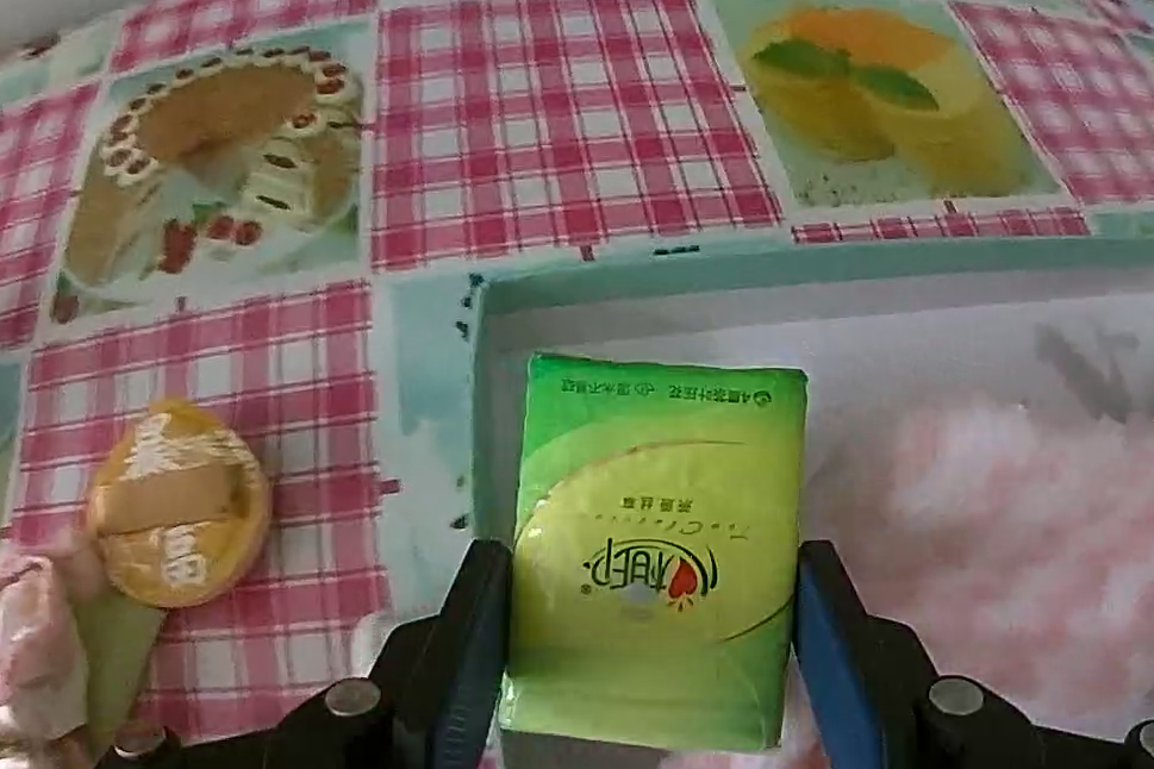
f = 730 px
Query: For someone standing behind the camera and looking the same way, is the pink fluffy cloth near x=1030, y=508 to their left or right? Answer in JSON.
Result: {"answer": "right"}
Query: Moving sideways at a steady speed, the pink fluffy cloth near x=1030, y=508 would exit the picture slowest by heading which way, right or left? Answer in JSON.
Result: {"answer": "left"}
